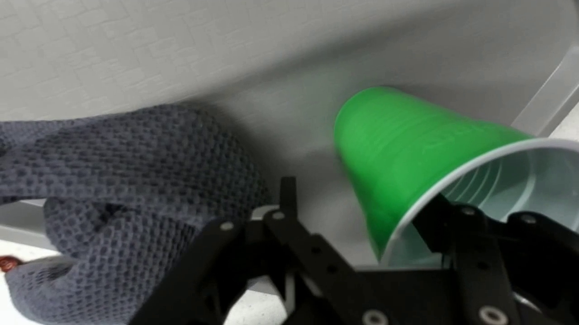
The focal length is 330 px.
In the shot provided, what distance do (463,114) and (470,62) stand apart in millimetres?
38

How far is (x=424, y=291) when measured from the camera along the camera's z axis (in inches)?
3.35

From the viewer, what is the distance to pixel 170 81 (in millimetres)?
190

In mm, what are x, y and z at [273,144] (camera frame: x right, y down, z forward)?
(-12, -10, 221)

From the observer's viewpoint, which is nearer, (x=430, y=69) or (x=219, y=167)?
(x=219, y=167)

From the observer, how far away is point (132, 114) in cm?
16.5

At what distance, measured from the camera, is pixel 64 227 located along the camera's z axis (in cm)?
15.6

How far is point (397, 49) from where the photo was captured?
0.205 meters

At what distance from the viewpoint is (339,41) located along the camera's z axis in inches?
7.72

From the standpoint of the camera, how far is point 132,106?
7.59 inches

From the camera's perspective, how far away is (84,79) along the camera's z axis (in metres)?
0.181

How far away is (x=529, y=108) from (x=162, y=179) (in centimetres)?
25.4

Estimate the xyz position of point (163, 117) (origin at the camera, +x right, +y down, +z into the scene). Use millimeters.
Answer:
(-65, -21, 165)

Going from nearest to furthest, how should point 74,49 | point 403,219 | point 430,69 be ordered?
point 403,219 → point 74,49 → point 430,69

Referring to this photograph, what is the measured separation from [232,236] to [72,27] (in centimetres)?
14.4

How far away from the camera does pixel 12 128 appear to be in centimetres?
18.4

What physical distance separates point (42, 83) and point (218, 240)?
0.148 m

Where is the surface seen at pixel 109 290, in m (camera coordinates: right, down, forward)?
(-0.092, 0.066, 0.166)

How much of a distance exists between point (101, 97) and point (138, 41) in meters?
0.039

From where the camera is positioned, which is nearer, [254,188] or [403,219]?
[403,219]

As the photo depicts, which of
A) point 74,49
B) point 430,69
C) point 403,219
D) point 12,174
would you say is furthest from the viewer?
point 430,69

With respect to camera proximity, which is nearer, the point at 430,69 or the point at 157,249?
the point at 157,249

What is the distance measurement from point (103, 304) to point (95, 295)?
0.41 inches
